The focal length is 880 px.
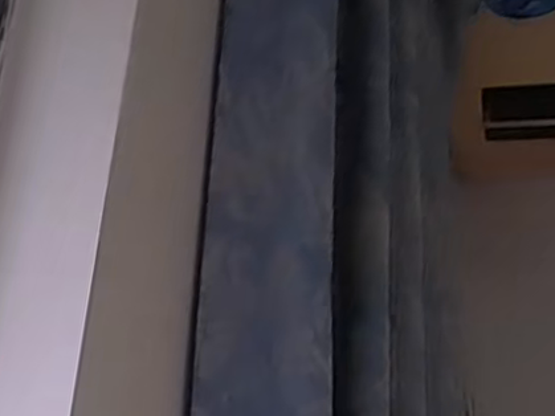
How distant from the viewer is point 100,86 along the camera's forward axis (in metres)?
0.458

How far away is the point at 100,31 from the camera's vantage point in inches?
18.59

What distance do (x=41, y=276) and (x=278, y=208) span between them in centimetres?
15.5

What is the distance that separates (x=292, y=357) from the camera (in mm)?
502

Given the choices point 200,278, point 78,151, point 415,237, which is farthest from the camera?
point 415,237

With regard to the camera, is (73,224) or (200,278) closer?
(73,224)

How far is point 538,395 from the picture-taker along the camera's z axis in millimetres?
1179

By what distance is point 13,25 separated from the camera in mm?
492

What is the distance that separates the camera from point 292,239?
0.518m

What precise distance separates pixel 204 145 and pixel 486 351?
2.562ft

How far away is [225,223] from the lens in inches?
20.90

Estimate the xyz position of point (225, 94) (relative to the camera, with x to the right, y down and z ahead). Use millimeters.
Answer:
(-33, -72, 558)

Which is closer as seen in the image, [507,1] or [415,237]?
[415,237]

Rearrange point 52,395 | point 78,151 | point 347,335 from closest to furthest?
point 52,395
point 78,151
point 347,335

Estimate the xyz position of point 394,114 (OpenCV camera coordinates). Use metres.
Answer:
(0.085, -0.068, 0.637)

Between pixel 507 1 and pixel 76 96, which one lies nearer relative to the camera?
pixel 76 96

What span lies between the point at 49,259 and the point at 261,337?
0.136 meters

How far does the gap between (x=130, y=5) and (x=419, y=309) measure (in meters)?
0.300

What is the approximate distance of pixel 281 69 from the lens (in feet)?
1.820

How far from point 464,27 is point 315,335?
522 millimetres

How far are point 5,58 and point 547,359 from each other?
899mm

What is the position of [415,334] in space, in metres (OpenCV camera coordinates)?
(0.097, 0.089, 0.618)

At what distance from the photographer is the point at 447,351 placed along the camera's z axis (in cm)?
66.6
